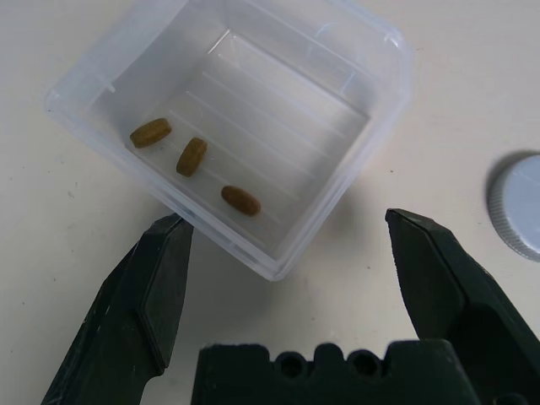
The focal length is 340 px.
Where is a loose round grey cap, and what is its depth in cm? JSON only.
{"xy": [516, 207], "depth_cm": 14.5}
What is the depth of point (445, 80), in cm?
17.0
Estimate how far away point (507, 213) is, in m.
0.15
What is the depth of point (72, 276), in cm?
15.0
